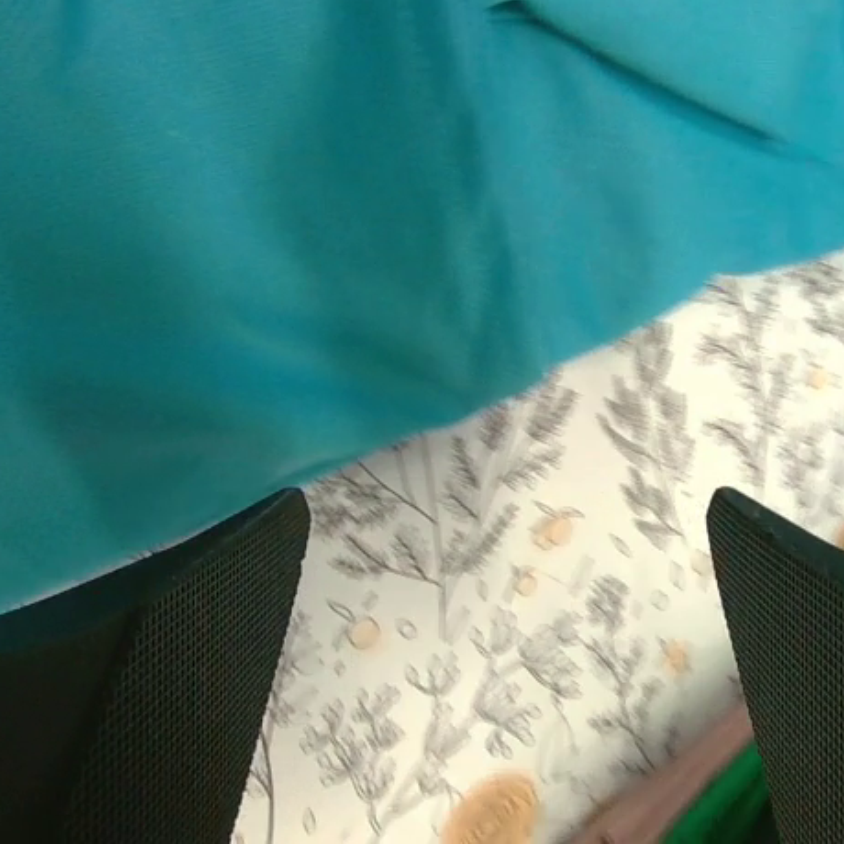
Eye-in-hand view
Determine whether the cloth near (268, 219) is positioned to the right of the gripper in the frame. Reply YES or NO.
NO
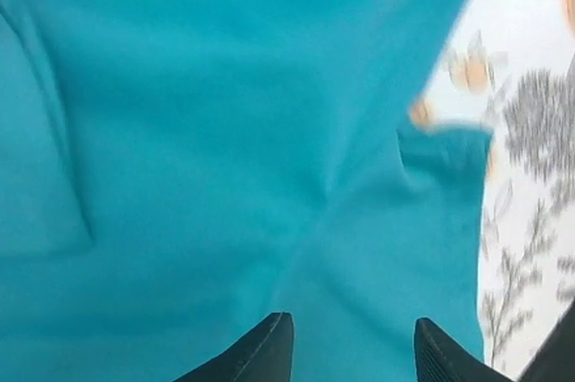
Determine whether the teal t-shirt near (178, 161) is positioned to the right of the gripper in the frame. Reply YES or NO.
NO
